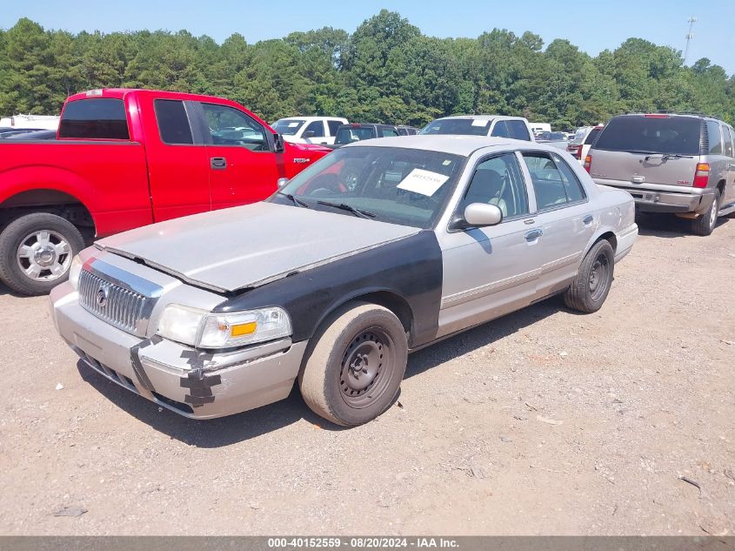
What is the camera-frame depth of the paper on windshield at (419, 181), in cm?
436.7
